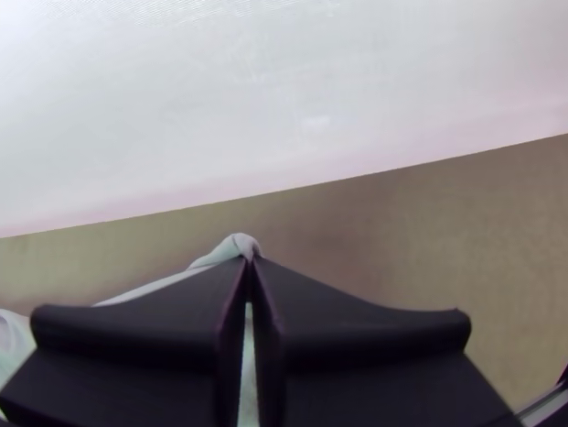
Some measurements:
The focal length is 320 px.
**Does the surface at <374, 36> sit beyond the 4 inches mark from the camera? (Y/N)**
Y

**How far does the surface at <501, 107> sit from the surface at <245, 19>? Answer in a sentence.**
The distance separating the surface at <245, 19> and the surface at <501, 107> is roughly 7.6 inches.

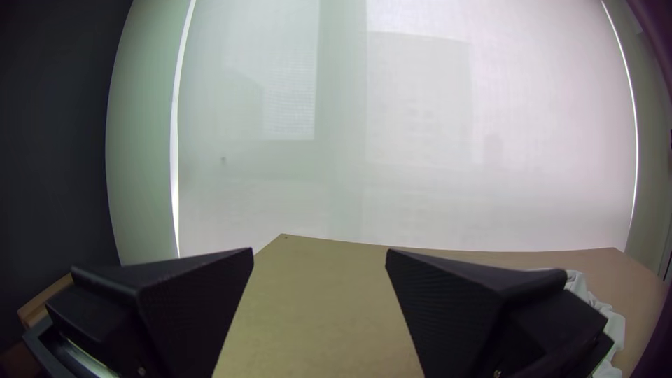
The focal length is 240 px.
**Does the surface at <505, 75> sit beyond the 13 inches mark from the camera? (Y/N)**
Y

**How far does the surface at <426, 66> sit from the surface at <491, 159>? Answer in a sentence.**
The distance separating the surface at <491, 159> and the surface at <426, 66> is roughly 11.0 inches.

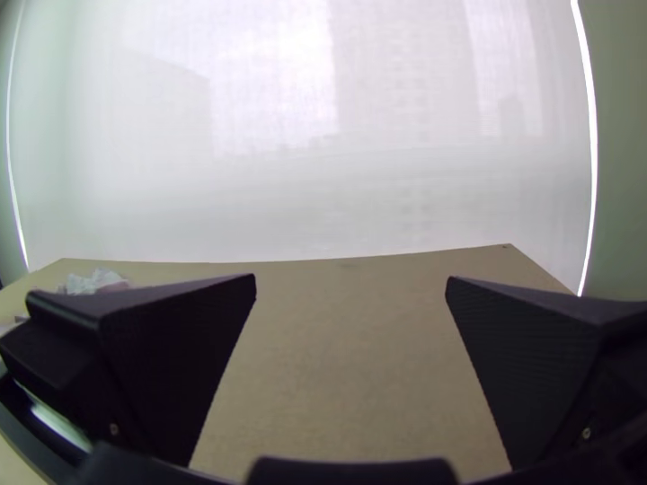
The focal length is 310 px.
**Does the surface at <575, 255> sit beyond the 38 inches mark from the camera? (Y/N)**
N

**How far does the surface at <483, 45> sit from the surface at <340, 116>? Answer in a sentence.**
The distance separating the surface at <340, 116> and the surface at <483, 45> is roughly 12.8 inches.

